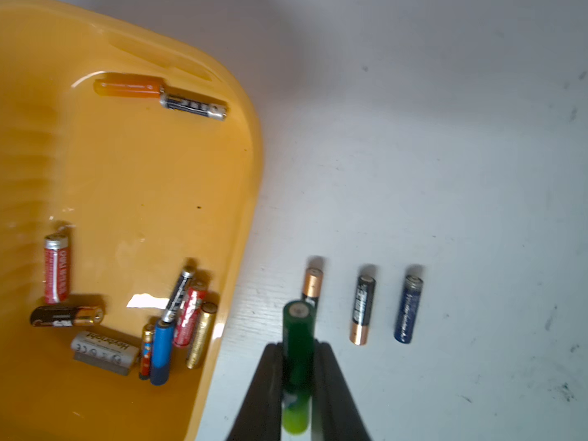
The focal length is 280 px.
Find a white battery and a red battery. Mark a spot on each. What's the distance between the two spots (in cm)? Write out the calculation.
White battery: at (91, 343), depth ≈ 21.0 cm
Red battery: at (195, 294), depth ≈ 20.5 cm
Offset in the image plane ≈ 8.9 cm
Depth offset = 21.0 - 20.5 = 0.5 cm
Straight-line distance = √(offset in the image plane² + depth offset²) = √(8.9² + 0.5²) = 8.9 cm
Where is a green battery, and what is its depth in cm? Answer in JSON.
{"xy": [299, 311], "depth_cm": 8.6}
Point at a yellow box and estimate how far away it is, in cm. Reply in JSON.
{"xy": [44, 155], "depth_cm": 19.2}
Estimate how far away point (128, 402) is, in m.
0.207
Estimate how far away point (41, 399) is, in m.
0.192
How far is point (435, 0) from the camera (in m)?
0.183
